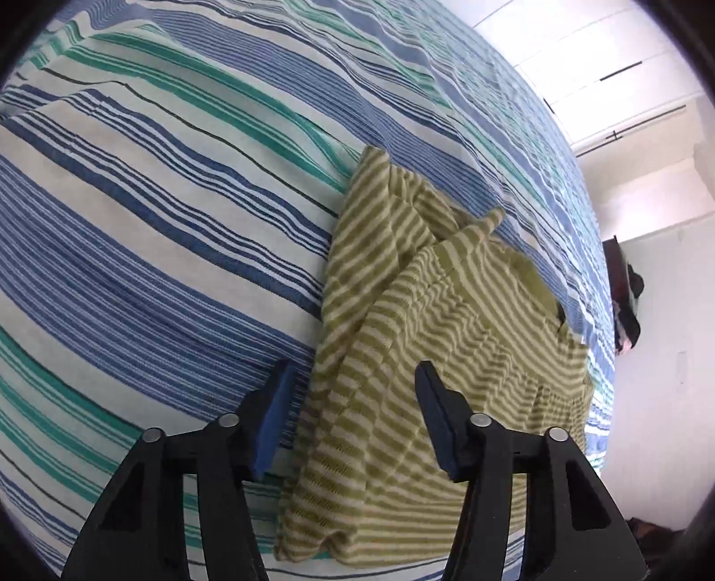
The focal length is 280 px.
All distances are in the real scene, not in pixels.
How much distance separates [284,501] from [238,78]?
25.2cm

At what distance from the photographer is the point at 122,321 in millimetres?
89

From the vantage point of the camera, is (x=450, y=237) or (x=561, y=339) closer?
(x=450, y=237)

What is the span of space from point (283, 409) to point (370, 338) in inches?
2.15

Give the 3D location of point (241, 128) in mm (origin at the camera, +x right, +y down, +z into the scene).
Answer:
(-65, -97, 129)

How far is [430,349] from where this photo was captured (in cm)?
16.4

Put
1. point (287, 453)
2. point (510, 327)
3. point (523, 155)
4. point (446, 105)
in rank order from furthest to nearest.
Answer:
1. point (523, 155)
2. point (446, 105)
3. point (510, 327)
4. point (287, 453)

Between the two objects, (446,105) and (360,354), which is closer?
(360,354)

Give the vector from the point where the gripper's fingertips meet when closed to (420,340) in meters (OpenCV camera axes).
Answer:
(0.041, -0.008, 0.032)

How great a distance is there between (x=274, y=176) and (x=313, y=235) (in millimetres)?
39

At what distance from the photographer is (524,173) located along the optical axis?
1.121ft

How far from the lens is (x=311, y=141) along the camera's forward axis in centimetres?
15.3

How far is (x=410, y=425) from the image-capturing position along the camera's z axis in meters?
0.146

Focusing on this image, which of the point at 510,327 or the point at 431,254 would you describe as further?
the point at 510,327

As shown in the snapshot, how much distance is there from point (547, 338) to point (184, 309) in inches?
13.56

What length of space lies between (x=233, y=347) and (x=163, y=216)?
0.070 metres

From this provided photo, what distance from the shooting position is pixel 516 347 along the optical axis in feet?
0.726

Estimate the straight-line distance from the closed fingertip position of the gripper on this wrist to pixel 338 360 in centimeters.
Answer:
0.7

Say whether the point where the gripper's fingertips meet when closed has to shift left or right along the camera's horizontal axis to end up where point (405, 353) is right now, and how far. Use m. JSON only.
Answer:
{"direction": "right", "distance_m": 0.031}

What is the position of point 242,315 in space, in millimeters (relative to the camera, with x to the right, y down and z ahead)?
(-50, 9, 118)

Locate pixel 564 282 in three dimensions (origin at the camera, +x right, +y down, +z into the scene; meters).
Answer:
(0.328, -0.020, 0.335)

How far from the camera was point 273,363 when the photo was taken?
0.122m

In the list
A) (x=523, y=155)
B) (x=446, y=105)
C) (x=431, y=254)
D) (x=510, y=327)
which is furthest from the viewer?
(x=523, y=155)

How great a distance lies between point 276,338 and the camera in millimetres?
125

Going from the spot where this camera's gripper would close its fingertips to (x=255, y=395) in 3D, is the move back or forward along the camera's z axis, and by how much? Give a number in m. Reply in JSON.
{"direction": "back", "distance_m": 0.040}

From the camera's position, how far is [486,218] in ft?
0.676
